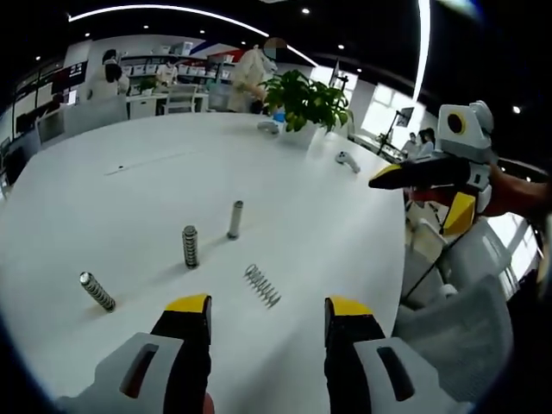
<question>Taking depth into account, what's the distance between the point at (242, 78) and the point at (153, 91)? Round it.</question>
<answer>242 cm.</answer>
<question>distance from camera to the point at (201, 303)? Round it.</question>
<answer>9 cm.</answer>
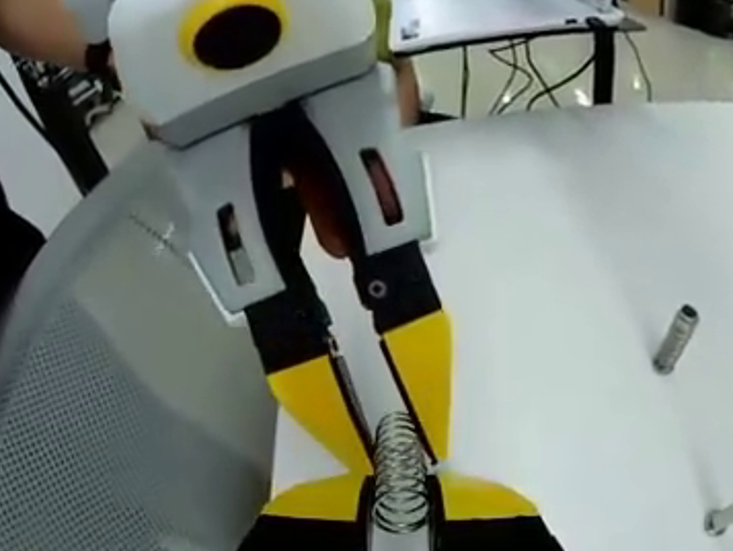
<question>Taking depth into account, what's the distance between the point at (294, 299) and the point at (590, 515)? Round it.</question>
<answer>20 cm.</answer>
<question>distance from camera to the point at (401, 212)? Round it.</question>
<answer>13 cm.</answer>
